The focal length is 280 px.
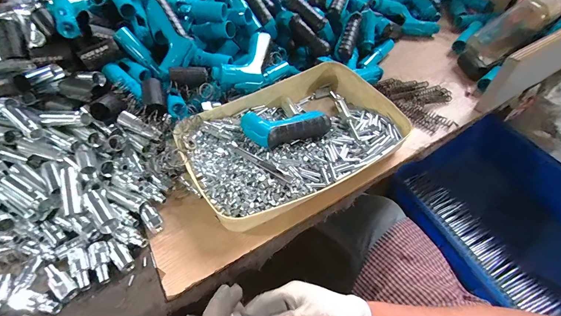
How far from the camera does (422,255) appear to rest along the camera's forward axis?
0.49 meters

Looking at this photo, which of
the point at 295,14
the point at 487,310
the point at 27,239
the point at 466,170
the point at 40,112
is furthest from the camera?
the point at 466,170

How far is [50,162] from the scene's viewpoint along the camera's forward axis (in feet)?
1.40

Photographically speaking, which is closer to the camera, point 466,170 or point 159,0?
point 159,0

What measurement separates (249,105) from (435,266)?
16.96 inches

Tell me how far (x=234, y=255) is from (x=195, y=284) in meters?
0.06

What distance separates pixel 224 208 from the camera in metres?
0.35

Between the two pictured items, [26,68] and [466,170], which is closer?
[26,68]

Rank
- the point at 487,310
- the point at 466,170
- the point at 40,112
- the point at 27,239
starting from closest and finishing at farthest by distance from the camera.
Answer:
the point at 487,310
the point at 27,239
the point at 40,112
the point at 466,170

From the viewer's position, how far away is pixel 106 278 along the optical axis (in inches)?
13.34

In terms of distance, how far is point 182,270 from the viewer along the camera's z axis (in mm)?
347

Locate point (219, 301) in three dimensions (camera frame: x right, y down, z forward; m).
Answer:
(-0.063, 0.148, 0.284)

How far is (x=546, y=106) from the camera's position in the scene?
0.58 metres

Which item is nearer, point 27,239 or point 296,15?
point 27,239

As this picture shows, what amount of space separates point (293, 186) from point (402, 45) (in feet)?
1.65

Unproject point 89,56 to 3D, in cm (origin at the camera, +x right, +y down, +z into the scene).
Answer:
(-31.9, -16.9, 46.5)

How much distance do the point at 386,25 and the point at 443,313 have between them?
55.3 cm

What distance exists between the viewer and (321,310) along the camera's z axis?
279mm

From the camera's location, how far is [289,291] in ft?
1.00

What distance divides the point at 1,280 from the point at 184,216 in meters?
0.22

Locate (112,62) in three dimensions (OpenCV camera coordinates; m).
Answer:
(-0.302, -0.171, 0.500)

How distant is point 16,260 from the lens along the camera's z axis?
0.35 metres

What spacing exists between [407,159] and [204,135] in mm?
333
